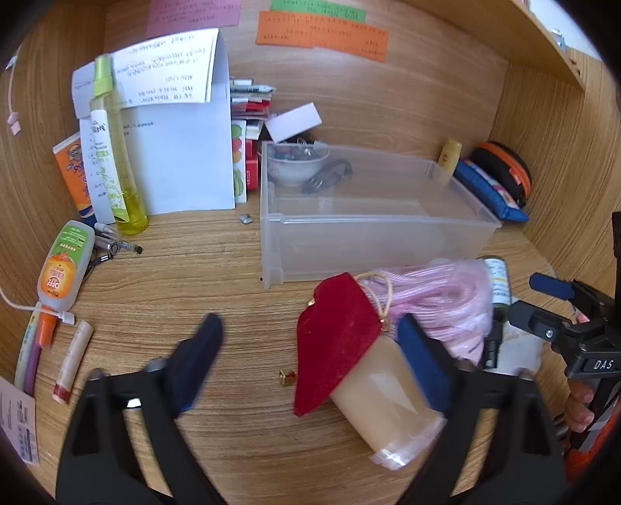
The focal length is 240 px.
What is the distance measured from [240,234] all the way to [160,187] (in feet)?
0.410

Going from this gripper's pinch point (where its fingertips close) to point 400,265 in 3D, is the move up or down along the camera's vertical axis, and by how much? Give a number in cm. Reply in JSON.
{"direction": "up", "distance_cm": 2.2}

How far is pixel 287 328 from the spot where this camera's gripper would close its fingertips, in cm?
6.1

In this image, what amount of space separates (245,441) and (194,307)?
0.117m

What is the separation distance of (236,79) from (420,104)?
329mm

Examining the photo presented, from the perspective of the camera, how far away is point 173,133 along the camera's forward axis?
0.210 meters

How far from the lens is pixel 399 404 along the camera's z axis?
3.68 inches

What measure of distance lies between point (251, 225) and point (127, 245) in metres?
0.154

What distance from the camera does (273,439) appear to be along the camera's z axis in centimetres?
11.8

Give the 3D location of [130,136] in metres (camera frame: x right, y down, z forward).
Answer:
(-0.210, -0.135, 0.195)

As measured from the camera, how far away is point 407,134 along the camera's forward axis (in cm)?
39.9

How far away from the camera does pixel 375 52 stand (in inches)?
11.01

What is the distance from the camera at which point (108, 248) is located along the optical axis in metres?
0.201

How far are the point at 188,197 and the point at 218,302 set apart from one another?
156 mm

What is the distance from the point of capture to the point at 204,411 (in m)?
0.124

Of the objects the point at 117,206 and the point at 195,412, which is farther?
the point at 117,206

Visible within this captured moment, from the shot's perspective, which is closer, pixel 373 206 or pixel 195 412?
pixel 195 412

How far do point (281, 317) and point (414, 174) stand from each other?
288 millimetres

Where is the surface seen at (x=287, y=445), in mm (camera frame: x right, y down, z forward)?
(-15, 124, 116)

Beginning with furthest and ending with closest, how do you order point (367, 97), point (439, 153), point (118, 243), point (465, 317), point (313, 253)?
point (439, 153) → point (367, 97) → point (118, 243) → point (313, 253) → point (465, 317)

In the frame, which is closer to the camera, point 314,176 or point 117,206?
point 117,206

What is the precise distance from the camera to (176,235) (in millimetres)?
246

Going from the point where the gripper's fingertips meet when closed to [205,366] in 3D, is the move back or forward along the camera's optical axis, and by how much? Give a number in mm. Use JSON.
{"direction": "back", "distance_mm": 51}

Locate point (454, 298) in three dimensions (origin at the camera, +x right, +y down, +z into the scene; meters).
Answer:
(0.097, 0.031, 0.140)

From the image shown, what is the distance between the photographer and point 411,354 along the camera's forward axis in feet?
0.292

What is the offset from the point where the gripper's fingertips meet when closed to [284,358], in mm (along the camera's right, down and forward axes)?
(-19, 43, 34)

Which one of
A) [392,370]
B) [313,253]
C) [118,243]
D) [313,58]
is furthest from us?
[313,58]
